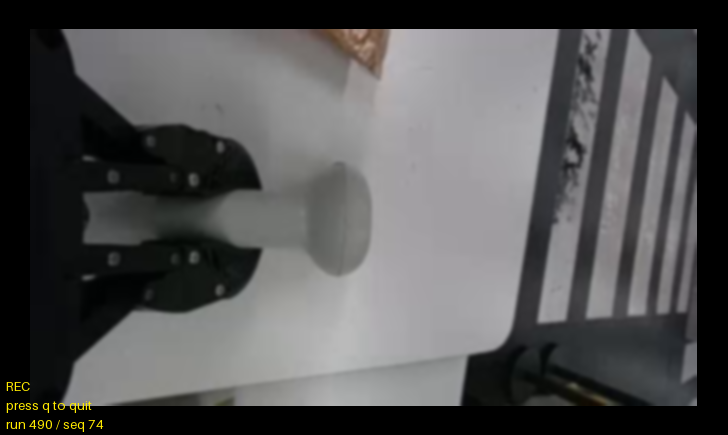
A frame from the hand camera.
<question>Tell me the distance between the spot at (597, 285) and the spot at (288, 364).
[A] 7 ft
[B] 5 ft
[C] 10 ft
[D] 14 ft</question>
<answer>[C] 10 ft</answer>
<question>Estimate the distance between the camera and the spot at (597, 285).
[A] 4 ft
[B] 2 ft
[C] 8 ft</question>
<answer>[C] 8 ft</answer>
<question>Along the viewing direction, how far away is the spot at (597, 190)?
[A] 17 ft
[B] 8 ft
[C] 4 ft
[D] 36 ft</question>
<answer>[B] 8 ft</answer>
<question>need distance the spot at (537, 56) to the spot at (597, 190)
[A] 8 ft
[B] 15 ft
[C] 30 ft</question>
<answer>[A] 8 ft</answer>
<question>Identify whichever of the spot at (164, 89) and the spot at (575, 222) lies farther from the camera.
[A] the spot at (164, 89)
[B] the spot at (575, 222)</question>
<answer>[B] the spot at (575, 222)</answer>
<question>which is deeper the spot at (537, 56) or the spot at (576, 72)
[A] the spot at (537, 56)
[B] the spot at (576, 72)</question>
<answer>[B] the spot at (576, 72)</answer>
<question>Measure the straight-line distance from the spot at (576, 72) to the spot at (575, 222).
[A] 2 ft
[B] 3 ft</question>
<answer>[B] 3 ft</answer>
